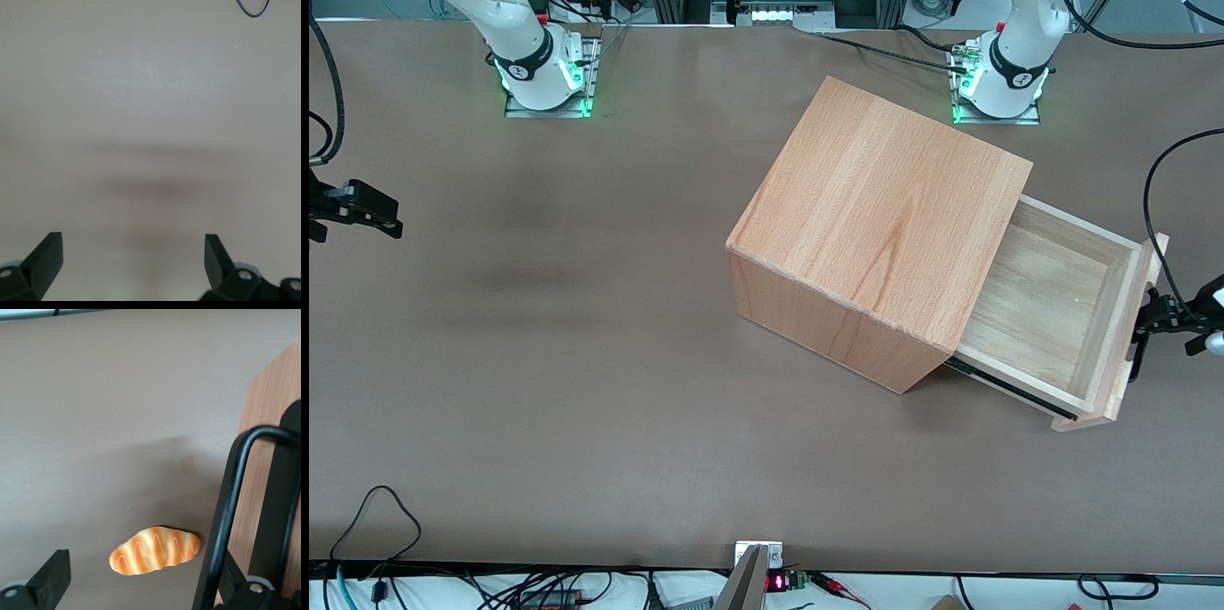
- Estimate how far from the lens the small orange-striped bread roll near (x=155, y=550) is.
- 341 millimetres
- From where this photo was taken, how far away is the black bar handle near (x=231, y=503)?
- 118 millimetres
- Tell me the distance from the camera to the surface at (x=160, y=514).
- 380 millimetres
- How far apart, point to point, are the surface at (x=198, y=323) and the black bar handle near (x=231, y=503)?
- 394 millimetres
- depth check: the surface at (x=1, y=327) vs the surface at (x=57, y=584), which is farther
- the surface at (x=1, y=327)
